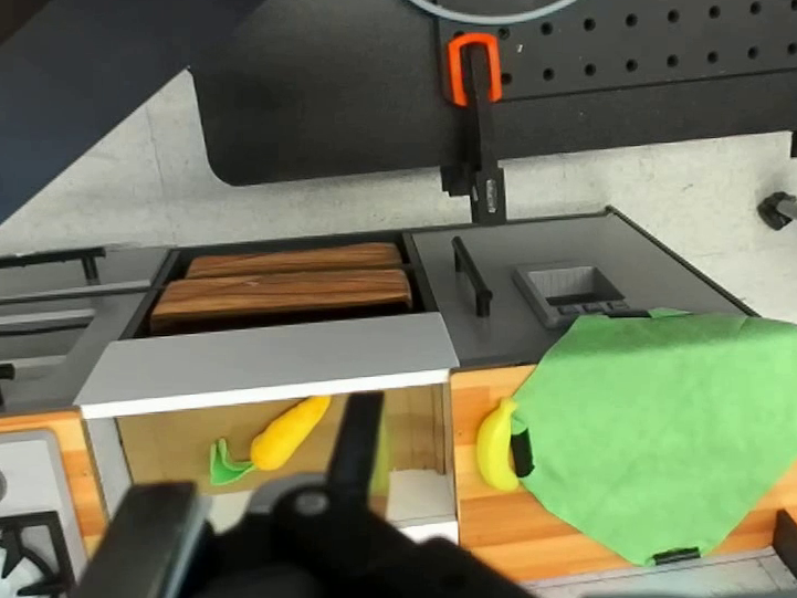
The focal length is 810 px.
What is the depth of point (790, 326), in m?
0.809
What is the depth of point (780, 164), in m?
1.387
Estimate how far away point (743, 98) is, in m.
0.530
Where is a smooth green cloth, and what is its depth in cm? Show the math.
Position in the image: (672, 404)
Edges: (674, 314), (674, 549)
Apparent size = 549 - 314 = 235 px
Real size ≈ 25.0 cm
Distance from the camera = focal length * real size / apparent size = 810 * 25.0 / 235 = 86.2 cm
